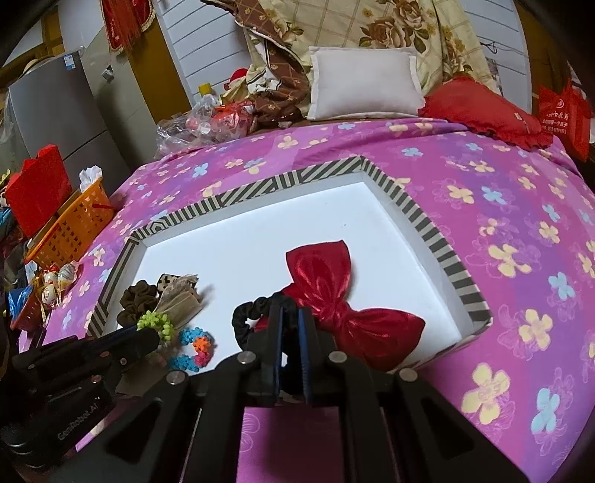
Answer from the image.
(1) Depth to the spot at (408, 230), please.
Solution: The spot at (408, 230) sits 17.6 centimetres from the camera.
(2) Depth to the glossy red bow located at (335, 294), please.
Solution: The glossy red bow located at (335, 294) sits 14.2 centimetres from the camera.
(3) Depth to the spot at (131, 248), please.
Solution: The spot at (131, 248) sits 26.4 centimetres from the camera.
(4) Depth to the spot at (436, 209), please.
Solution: The spot at (436, 209) sits 20.1 centimetres from the camera.
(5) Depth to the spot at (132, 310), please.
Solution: The spot at (132, 310) sits 17.5 centimetres from the camera.
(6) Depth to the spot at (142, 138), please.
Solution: The spot at (142, 138) sits 122.0 centimetres from the camera.
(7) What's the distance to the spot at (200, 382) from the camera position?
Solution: The spot at (200, 382) appears at a camera distance of 6.7 centimetres.
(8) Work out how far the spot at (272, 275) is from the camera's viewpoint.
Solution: The photo places the spot at (272, 275) at a depth of 19.7 centimetres.
